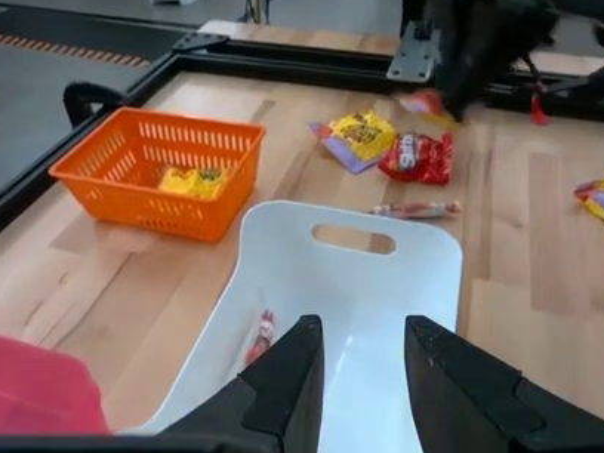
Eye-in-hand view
[request] Would you say the shiny red candy packet seen at (x=416, y=160) is wider than 150 millimetres?
1. Yes
2. No
[reply] 2. No
[request] Should the shiny red candy packet seen at (x=416, y=160) go left or right if it is to be horizontally centred in this photo?
1. right
2. left
[reply] 2. left
